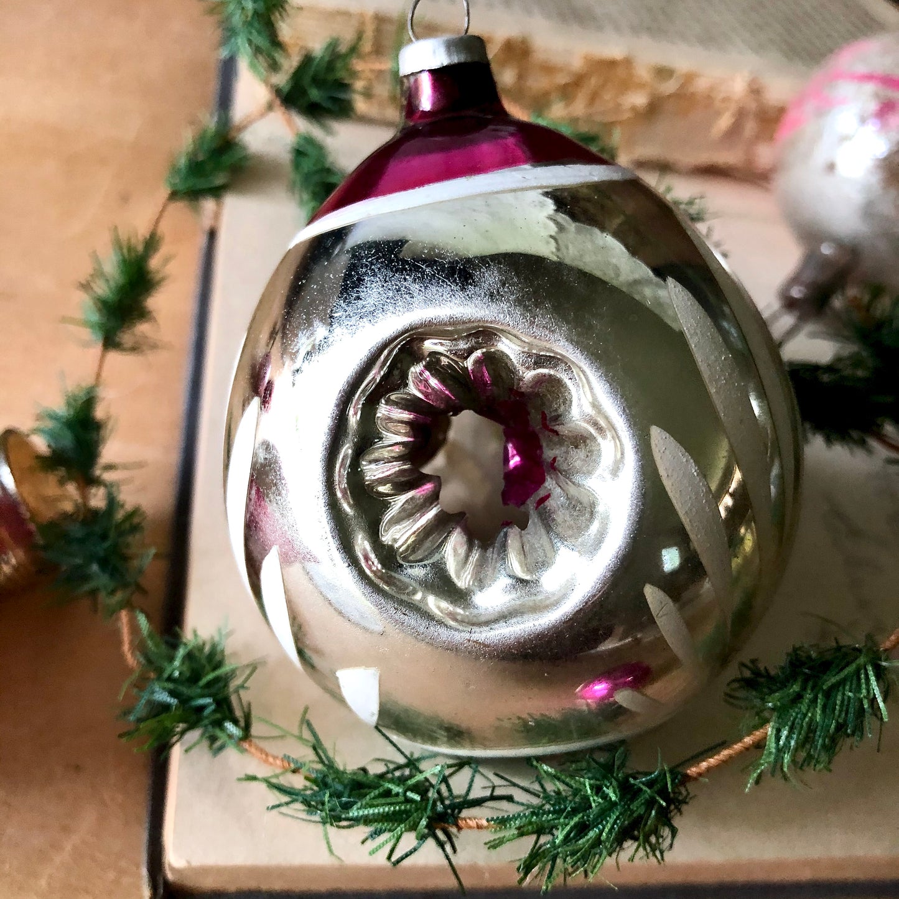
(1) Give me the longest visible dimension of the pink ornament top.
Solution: 3.2cm
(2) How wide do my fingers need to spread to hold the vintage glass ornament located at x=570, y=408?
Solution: 5.6cm
